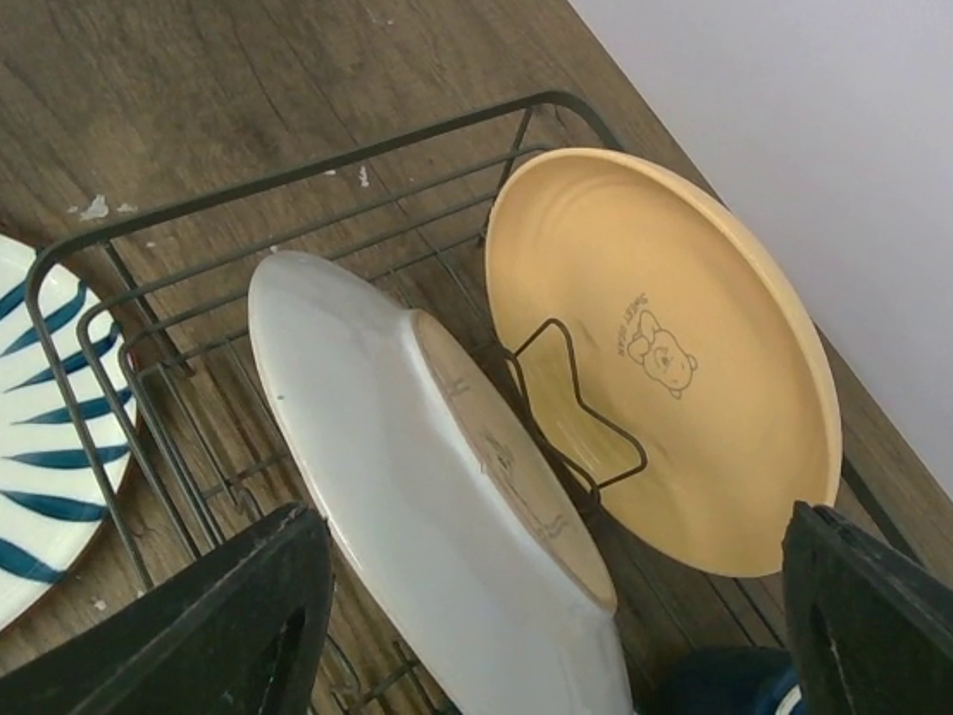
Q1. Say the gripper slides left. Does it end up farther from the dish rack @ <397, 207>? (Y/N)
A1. N.

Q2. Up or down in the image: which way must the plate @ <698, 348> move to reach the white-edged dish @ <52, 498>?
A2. Down.

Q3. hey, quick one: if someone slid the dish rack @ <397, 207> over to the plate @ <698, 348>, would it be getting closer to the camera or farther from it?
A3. Closer.

